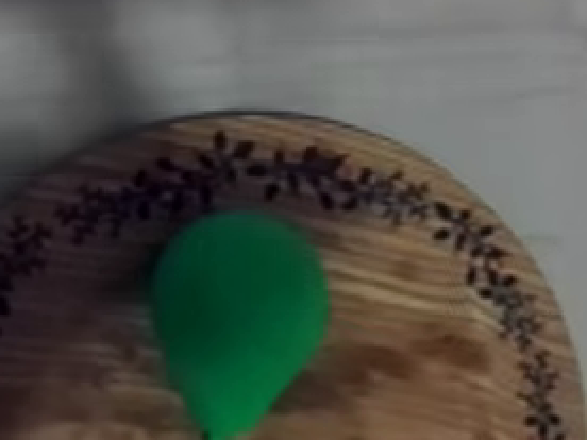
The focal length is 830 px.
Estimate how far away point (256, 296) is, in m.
0.26
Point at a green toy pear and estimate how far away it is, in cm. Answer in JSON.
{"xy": [239, 279], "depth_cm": 26.4}
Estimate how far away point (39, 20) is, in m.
0.29
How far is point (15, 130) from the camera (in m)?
0.29
